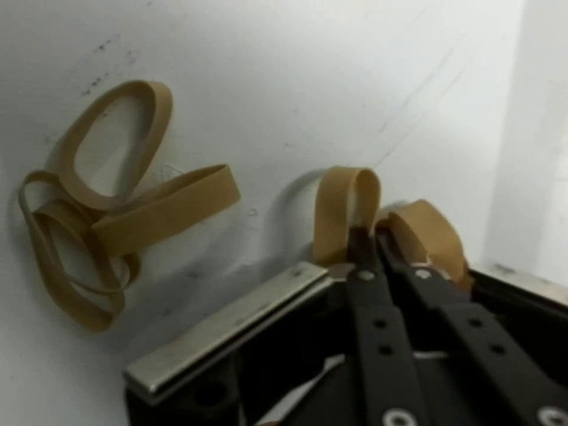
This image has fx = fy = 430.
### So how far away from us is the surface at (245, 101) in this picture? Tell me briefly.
Depth: 15.6 centimeters.

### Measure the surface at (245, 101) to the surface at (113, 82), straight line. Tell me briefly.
Roughly 4.6 centimeters.

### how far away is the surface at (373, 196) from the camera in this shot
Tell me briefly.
Somewhere near 15.8 centimeters.

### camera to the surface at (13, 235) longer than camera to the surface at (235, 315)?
Yes.

